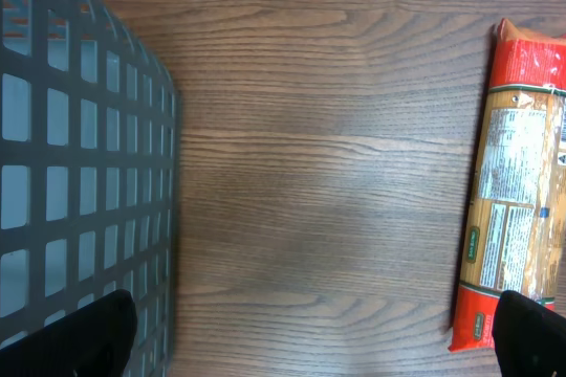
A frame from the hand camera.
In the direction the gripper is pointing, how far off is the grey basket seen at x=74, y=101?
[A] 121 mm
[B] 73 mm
A
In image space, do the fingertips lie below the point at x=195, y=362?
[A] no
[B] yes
A
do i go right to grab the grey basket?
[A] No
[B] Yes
A
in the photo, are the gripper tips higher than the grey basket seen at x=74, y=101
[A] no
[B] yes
A
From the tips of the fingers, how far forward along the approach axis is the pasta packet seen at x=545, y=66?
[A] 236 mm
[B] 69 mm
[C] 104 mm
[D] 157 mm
A
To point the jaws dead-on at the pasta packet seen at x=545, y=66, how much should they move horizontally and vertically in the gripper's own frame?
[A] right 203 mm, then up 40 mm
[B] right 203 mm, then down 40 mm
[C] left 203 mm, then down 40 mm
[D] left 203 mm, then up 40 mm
A
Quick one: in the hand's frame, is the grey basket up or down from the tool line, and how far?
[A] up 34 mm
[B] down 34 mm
A
